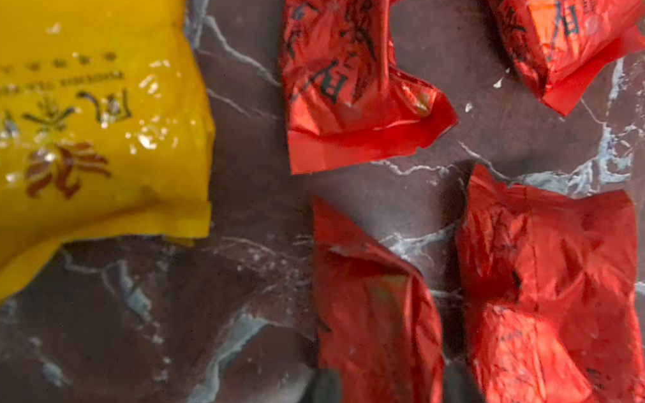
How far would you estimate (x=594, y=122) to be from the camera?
0.16m

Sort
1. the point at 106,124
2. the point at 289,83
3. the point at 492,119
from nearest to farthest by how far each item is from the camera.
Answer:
the point at 106,124, the point at 289,83, the point at 492,119

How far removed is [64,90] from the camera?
0.10m

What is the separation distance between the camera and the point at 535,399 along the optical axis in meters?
0.13

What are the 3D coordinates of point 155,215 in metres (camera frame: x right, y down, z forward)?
(-0.040, 0.002, 0.115)

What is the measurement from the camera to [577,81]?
0.443ft

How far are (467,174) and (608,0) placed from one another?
0.07m

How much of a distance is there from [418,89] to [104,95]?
8.2 cm

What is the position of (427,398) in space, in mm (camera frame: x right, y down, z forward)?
(24, 40, 98)

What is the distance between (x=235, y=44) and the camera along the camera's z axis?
13.2cm

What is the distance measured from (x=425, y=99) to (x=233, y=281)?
0.261 ft

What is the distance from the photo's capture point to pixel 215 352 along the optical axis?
0.14 metres

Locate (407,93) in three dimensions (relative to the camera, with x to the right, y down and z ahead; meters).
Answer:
(0.026, -0.031, 0.125)

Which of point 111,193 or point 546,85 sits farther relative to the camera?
point 546,85

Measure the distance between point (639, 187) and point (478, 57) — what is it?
0.09 m

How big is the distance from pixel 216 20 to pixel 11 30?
52 millimetres

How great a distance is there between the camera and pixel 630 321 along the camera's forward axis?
0.11 meters

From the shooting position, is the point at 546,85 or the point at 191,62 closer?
the point at 191,62

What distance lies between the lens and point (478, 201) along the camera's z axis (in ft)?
0.45

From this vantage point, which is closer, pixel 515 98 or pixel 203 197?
pixel 203 197

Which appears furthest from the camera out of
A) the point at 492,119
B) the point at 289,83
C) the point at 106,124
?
the point at 492,119

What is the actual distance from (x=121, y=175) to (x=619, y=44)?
162mm

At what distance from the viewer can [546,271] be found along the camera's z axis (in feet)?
0.39
